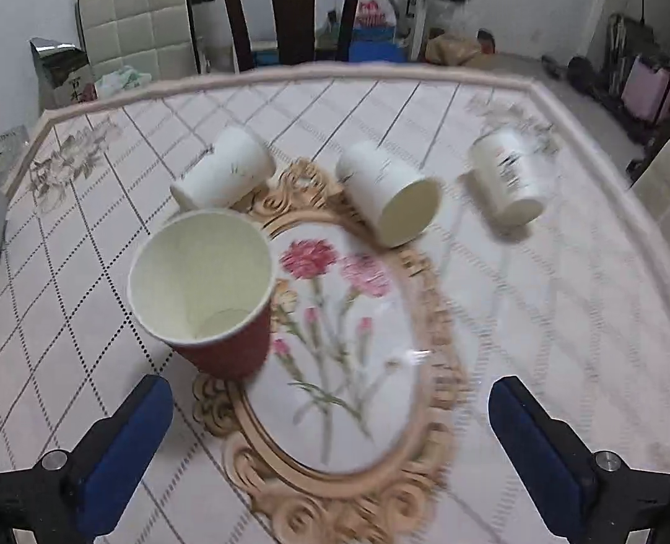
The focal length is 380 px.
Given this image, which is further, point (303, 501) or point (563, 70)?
point (563, 70)

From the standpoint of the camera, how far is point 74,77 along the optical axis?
75.2cm

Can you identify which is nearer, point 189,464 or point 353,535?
point 353,535

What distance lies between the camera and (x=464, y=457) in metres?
0.252

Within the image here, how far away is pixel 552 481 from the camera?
72mm

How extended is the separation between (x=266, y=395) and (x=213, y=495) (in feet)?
0.287

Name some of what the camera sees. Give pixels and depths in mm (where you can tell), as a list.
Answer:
- ornate oval medallion [334,375]: 287 mm
- red cup [208,295]
- counter [549,343]: 308 mm

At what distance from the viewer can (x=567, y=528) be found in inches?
2.39

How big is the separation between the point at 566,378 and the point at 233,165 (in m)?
0.361

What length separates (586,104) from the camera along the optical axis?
2.176 metres

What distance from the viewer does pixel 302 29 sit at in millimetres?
996

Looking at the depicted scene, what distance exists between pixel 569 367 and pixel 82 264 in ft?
1.587

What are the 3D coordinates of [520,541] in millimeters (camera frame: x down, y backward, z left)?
(204, -211, -142)

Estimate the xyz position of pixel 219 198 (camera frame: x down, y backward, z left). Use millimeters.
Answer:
(-67, -337, 106)

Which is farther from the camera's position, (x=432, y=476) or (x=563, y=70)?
(x=563, y=70)

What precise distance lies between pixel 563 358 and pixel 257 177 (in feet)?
1.108

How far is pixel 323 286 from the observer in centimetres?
33.1

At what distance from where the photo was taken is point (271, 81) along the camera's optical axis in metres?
0.528
